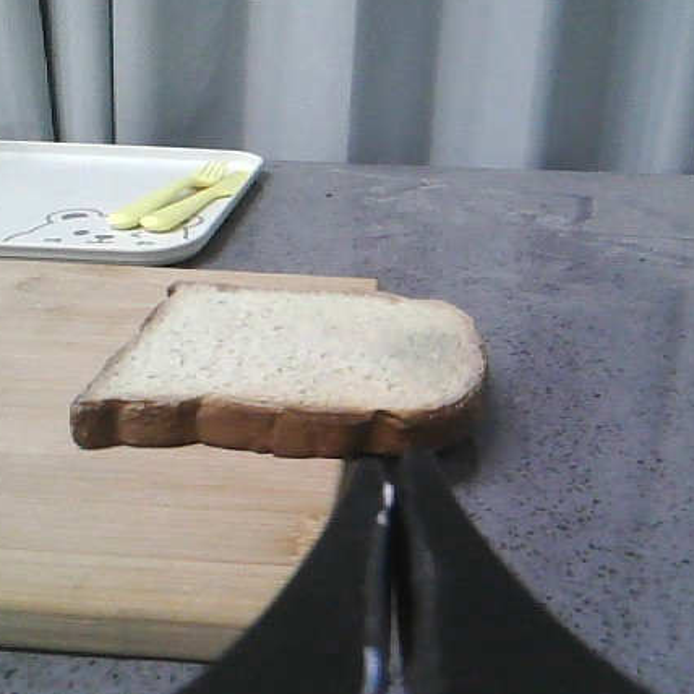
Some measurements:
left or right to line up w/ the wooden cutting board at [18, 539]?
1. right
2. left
2
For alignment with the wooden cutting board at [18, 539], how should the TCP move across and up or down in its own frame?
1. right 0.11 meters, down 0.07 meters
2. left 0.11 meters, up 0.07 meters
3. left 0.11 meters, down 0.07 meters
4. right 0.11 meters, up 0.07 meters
3
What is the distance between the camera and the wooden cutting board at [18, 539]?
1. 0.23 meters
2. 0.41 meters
1
